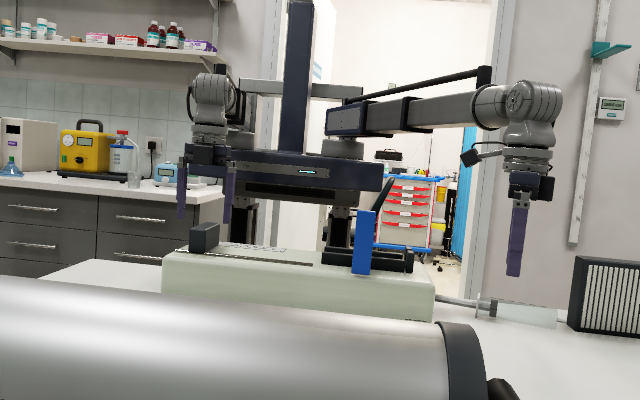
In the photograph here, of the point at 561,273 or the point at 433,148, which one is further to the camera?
the point at 433,148

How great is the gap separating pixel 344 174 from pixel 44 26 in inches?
69.00

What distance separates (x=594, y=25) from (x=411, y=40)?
3.717m

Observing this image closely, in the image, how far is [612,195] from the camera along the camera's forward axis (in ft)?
7.581

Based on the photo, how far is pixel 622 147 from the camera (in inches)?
90.11

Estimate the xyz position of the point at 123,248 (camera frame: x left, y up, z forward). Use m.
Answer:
(0.771, -0.190, 1.937)

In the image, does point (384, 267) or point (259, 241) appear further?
point (259, 241)

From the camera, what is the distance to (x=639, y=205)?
2.304 m

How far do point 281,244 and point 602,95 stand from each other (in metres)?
1.725

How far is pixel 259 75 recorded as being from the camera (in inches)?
94.94

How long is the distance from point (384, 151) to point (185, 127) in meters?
3.449

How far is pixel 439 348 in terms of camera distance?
279mm

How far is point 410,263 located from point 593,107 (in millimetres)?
1995

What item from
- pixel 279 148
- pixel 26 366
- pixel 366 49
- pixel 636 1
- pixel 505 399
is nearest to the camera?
pixel 26 366

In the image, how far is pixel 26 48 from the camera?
2.443m

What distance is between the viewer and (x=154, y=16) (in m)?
2.433

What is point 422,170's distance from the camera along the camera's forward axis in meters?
5.923

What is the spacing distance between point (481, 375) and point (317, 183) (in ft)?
3.875

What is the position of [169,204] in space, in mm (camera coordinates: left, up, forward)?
(581, -17, 1905)

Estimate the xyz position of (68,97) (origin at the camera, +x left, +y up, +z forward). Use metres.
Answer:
(1.276, 0.520, 2.506)

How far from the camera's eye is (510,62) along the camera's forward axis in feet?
7.552

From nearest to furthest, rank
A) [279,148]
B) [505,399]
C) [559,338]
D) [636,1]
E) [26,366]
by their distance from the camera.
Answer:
[26,366], [505,399], [559,338], [279,148], [636,1]

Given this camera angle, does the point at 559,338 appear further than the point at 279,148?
No
